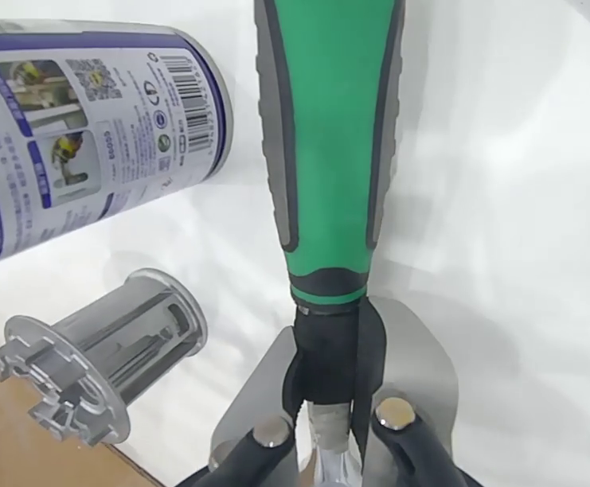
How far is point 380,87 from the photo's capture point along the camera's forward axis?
0.079m

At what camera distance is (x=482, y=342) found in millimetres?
115

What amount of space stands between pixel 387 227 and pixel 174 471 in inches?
10.20

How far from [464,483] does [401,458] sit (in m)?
0.013

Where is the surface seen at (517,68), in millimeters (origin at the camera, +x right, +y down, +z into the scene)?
(51, -41, 88)

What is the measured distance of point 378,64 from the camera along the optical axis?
77mm

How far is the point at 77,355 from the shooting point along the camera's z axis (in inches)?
5.09

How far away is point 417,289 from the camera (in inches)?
4.73

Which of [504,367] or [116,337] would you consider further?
[116,337]

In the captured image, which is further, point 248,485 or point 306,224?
point 306,224

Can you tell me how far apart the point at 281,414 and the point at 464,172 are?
78 millimetres

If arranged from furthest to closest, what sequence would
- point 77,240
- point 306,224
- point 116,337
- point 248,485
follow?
point 77,240, point 116,337, point 306,224, point 248,485

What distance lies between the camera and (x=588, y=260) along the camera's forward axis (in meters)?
0.092

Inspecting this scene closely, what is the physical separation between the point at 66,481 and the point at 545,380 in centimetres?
31.6

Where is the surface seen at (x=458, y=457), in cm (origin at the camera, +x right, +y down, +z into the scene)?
(6.5, 8.7, 13.6)

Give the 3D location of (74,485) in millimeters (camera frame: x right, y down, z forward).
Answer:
(-159, 172, 266)

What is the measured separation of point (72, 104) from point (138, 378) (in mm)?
102

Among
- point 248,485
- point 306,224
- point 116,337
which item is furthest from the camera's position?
point 116,337

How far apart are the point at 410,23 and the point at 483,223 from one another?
5.4 centimetres

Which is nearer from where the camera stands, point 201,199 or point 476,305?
point 476,305

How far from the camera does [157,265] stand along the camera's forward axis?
178 mm

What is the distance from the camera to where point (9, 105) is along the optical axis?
7.6cm

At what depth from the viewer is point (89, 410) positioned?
139mm
